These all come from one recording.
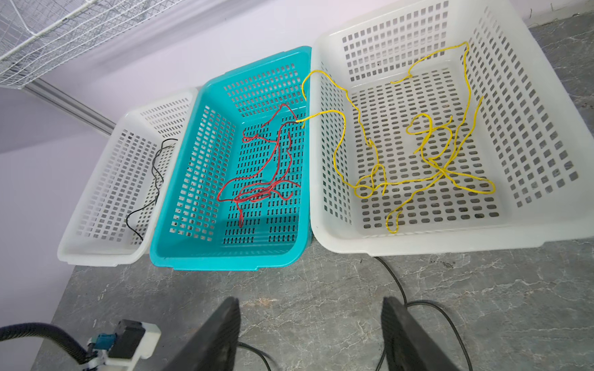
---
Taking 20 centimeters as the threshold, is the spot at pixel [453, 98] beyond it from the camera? Yes.
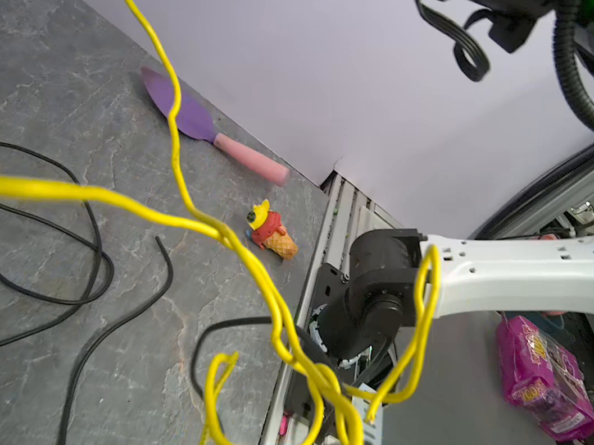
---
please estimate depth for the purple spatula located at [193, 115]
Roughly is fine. 52 centimeters.
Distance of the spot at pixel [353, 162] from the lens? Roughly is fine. 64 centimeters.
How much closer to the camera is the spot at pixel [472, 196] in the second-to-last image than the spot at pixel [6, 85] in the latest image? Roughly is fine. 10 centimeters.
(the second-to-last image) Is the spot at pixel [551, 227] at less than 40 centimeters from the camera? Yes.
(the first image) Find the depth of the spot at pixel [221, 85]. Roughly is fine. 48 centimeters.
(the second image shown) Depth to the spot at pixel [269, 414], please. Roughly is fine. 34 centimeters.
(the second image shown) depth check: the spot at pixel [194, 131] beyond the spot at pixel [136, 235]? Yes.
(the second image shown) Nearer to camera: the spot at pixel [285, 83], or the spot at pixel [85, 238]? The spot at pixel [85, 238].
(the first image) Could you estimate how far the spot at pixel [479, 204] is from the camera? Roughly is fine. 28 centimeters.
